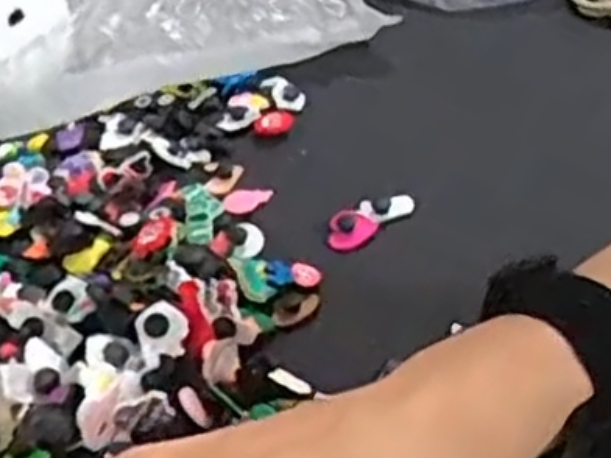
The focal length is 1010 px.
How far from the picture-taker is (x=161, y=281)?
516 millimetres

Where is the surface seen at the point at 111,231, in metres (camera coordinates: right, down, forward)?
(-0.105, 0.001, 0.574)

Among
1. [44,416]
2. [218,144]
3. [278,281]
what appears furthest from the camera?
[218,144]

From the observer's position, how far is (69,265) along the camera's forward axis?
0.566 meters

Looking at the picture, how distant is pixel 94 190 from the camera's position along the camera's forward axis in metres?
0.605

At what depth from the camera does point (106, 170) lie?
0.614 meters

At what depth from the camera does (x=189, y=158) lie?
25.02 inches

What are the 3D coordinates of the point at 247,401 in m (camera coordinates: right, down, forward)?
(-0.025, 0.077, 0.464)

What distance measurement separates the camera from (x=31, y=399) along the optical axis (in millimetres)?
483

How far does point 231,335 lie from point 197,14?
10.76 inches

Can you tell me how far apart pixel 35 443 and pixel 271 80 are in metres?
0.303

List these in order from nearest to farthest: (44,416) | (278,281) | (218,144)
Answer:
(44,416) < (278,281) < (218,144)

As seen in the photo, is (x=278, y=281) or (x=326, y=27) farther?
(x=326, y=27)

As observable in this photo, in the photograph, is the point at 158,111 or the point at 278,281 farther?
the point at 158,111

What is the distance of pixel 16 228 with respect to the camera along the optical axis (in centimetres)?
60.2

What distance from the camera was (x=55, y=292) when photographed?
1.792ft

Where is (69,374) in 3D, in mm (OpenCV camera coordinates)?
(-107, 66, 487)

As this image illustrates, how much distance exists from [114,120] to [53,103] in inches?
1.54

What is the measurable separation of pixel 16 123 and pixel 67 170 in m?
0.063

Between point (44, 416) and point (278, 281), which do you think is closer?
point (44, 416)

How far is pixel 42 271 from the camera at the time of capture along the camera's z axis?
22.12 inches

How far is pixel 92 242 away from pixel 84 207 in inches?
0.93

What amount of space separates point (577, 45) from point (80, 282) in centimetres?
37.3
